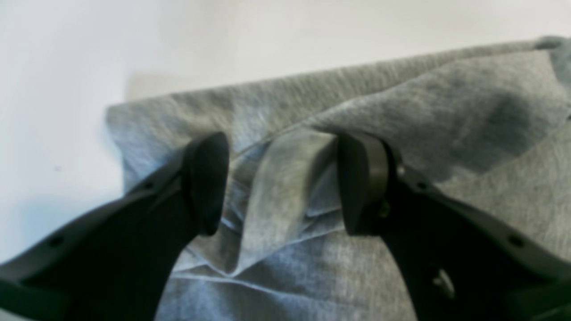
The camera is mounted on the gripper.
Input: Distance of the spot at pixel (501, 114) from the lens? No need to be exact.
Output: 11 centimetres.
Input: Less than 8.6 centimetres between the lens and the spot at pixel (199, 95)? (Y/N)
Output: N.
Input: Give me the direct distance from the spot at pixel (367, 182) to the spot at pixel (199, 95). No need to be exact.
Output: 8 centimetres.
